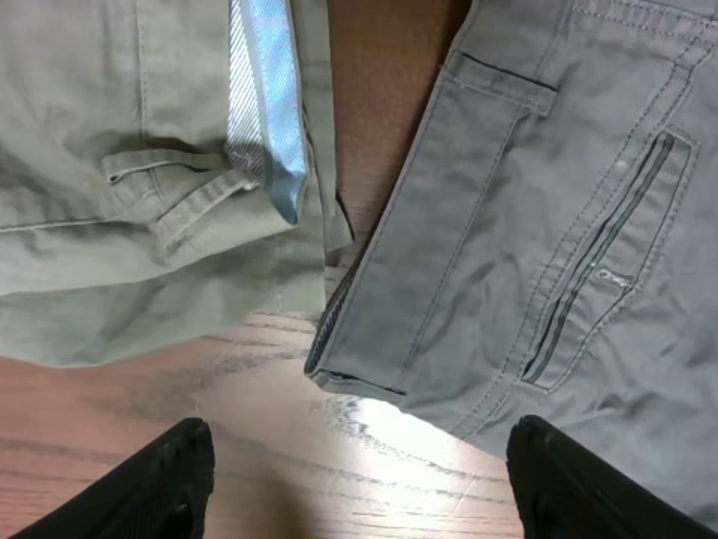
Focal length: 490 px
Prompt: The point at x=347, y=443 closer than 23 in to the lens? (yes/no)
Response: yes

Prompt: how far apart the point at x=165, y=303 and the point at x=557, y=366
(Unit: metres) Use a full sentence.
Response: Taking depth into account, the point at x=165, y=303 and the point at x=557, y=366 are 0.195 m apart.

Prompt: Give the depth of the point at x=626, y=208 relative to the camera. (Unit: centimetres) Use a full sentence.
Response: The distance between the lens and the point at x=626, y=208 is 22.9 cm.

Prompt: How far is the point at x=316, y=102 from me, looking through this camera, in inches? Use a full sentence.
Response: From where the picture was taken, the point at x=316, y=102 is about 8.0 in away.

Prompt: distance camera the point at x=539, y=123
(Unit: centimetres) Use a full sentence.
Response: Looking through the camera, the point at x=539, y=123 is about 22.0 cm away.

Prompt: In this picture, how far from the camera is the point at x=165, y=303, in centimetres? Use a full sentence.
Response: The distance between the lens and the point at x=165, y=303 is 21.8 cm.

